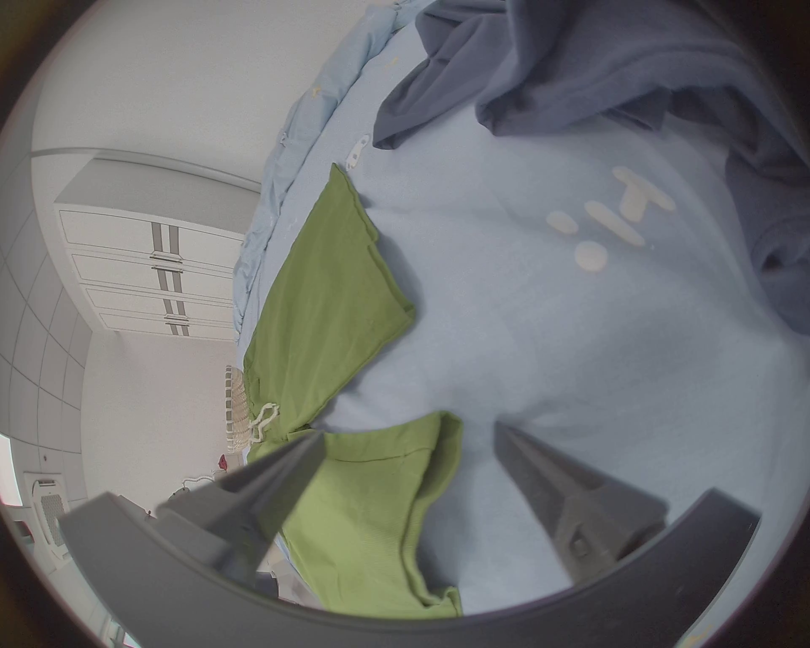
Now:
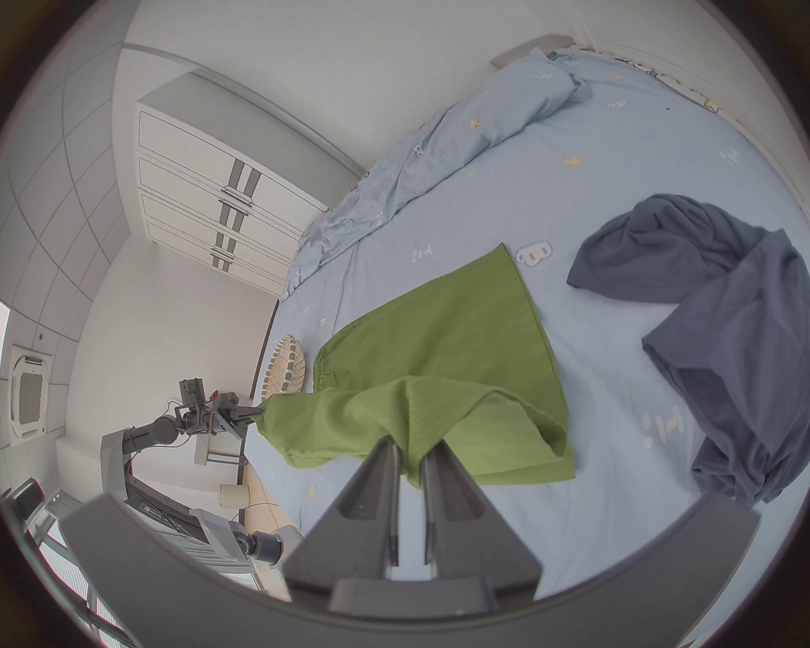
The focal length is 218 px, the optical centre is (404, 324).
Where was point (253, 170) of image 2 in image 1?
[170, 227]
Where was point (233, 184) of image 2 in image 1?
[158, 248]
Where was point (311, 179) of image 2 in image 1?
[226, 215]
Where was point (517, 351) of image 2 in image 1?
[345, 255]
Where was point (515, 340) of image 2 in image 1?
[342, 245]
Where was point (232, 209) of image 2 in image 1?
[167, 272]
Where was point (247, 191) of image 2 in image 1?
[173, 249]
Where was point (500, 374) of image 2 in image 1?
[334, 294]
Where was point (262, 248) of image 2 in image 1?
[208, 300]
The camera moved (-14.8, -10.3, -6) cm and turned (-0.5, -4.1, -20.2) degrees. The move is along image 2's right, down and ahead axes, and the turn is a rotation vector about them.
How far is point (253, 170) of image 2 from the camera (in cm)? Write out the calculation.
Same point in image 1: (170, 227)
Lens distortion: too large to triangulate
Depth: about 94.5 cm
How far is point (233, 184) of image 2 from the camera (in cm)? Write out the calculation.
Same point in image 1: (158, 248)
Lens distortion: too large to triangulate
Depth: about 101.2 cm
